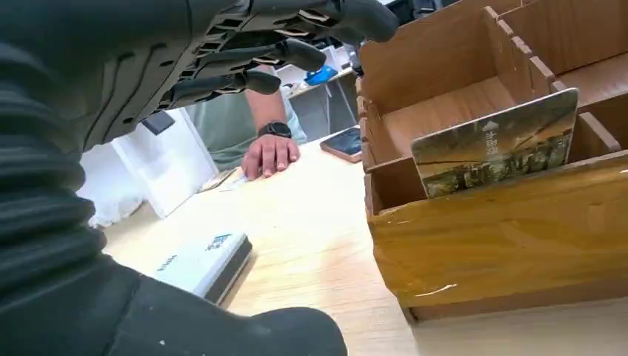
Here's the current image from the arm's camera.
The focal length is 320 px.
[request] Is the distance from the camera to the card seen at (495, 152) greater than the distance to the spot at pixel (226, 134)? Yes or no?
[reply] no
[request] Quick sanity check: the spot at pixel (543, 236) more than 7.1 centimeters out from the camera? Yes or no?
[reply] yes
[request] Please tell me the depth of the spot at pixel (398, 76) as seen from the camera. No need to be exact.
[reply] about 25 centimeters
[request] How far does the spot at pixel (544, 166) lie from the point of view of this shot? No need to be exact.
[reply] about 12 centimeters
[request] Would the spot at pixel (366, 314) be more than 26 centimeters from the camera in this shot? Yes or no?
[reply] no
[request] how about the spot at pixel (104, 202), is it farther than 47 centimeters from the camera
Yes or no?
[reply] yes
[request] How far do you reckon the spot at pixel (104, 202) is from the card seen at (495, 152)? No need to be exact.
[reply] about 88 centimeters
